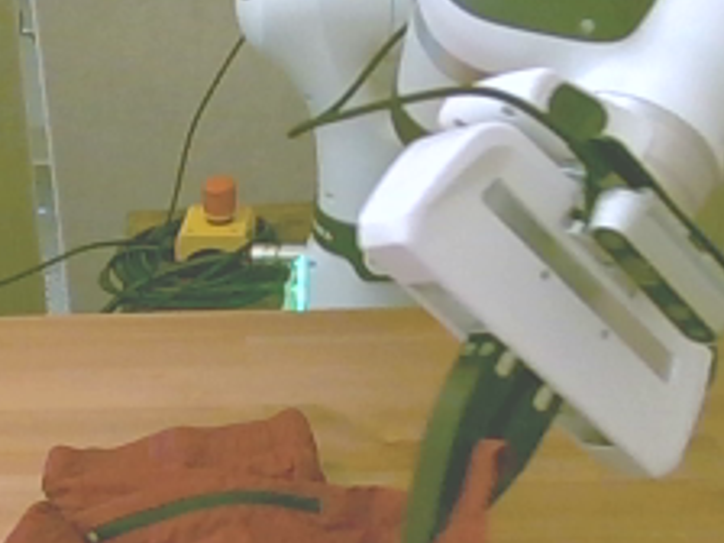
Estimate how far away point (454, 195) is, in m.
0.545
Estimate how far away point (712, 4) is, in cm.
58.8
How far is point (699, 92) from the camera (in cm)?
58.3
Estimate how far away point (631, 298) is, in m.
0.597
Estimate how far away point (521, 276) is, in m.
0.566
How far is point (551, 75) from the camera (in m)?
0.608
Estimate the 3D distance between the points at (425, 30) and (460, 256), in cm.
14.7
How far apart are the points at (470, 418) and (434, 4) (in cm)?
20.4
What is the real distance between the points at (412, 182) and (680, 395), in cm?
18.0
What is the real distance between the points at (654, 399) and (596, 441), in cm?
3.4
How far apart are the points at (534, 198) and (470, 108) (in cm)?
5.1
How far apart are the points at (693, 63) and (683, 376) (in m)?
0.147
